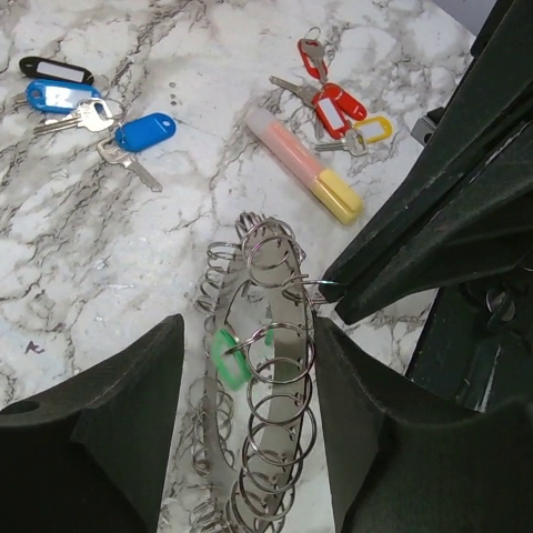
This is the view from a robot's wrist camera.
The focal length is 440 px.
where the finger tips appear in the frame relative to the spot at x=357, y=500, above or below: above
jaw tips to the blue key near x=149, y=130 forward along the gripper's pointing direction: 20 cm
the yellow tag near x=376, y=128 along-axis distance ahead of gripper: 28 cm
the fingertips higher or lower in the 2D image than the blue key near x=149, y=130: lower
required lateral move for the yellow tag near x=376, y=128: right
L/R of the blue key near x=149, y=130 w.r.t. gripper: left
